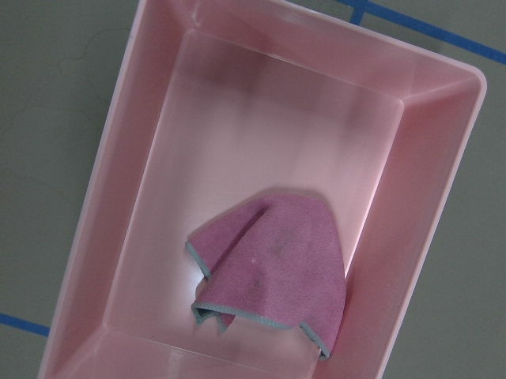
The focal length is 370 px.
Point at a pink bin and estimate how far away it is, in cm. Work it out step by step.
Pixel: (427, 205)
Endpoints: (93, 171), (423, 262)
Size in the image = √((423 − 93)² + (262 − 171)²) = 342 px
True size ≈ 24.5 cm
Distance = focal length × true size ÷ size in the image = 370 × 24.5 ÷ 342 = 26.5 cm
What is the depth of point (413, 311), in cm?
38.1
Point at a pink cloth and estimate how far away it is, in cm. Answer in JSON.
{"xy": [277, 260], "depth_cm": 33.2}
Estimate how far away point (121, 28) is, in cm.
33.8
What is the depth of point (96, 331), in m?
0.343
